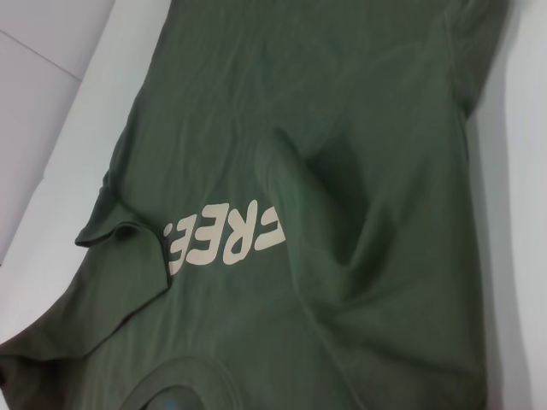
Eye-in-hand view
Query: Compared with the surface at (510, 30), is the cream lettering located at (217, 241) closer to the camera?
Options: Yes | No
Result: No
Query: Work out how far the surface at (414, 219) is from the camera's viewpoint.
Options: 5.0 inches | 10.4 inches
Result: 10.4 inches
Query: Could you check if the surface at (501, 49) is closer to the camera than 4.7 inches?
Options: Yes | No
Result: No
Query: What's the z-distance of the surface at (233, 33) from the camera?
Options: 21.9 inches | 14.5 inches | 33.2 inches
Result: 21.9 inches
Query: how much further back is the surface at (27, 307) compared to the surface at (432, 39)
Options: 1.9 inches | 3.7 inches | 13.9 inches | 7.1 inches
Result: 13.9 inches
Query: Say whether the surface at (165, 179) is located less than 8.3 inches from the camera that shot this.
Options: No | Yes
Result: No
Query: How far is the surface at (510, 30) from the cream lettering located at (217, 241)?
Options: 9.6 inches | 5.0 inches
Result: 9.6 inches
